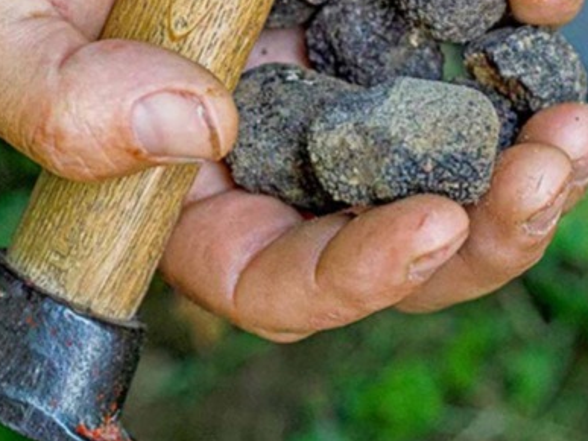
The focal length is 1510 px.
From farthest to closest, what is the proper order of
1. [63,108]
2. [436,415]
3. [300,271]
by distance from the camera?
[436,415]
[300,271]
[63,108]

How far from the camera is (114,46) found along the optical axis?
3.63 ft

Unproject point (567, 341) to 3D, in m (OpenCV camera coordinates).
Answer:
(0.42, 0.19, 2.32)

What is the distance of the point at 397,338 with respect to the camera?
89.1 inches

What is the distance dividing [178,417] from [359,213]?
984mm

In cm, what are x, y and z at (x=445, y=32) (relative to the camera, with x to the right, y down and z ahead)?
(14, -17, 138)

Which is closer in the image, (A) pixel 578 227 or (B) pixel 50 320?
(B) pixel 50 320

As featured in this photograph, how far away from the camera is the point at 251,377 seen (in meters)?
2.25

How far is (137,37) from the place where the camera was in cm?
123

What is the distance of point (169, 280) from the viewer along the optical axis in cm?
151

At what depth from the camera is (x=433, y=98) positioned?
4.12 ft

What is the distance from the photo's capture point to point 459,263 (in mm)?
1347

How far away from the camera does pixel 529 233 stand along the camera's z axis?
4.14 ft

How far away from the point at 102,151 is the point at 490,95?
43 cm

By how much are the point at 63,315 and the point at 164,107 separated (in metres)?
0.24

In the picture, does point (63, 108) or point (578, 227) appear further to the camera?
point (578, 227)

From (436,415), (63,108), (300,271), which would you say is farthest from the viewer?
(436,415)

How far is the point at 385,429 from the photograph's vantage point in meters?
2.18

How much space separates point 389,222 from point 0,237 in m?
0.92

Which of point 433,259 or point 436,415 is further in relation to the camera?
point 436,415

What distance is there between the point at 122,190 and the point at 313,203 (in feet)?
0.74

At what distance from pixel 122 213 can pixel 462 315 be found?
1102 mm

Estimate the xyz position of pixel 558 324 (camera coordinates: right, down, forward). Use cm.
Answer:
(41, 16, 231)
